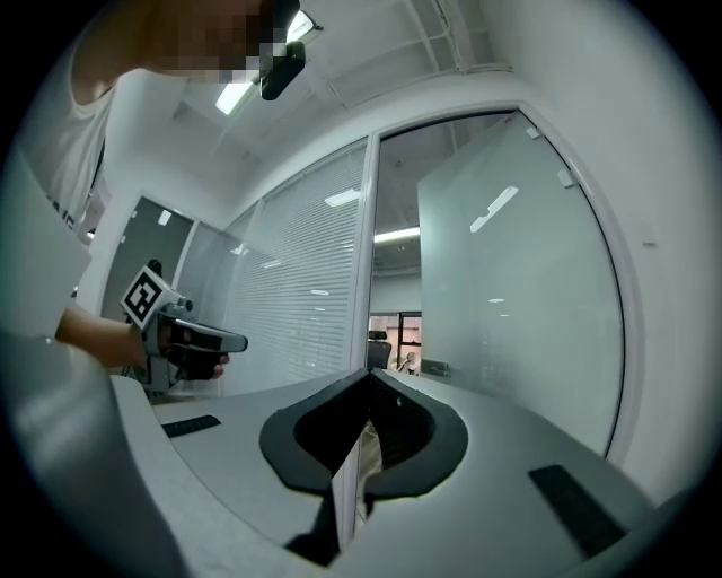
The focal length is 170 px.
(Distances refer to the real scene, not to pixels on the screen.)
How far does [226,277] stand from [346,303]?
4.658ft

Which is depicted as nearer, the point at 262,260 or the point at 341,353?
the point at 341,353

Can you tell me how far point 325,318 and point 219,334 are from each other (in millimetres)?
461

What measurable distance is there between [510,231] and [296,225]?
1025 millimetres

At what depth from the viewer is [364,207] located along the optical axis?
0.706 m

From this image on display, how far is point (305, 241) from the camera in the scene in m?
0.842

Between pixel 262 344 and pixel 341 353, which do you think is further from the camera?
pixel 262 344

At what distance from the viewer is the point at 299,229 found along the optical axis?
90.4 cm

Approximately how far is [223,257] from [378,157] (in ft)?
5.893

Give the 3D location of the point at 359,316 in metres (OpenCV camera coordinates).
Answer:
(-0.019, 0.107, 0.570)

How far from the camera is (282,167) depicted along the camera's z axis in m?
1.397

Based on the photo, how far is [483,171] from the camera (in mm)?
535

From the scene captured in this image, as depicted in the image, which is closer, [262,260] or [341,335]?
[341,335]

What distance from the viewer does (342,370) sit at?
0.544m

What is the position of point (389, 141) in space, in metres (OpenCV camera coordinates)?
(0.146, -0.848, 0.827)

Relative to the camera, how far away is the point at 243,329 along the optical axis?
92.9 cm

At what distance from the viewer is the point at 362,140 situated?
35.09 inches

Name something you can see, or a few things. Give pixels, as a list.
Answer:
- door [508,283]
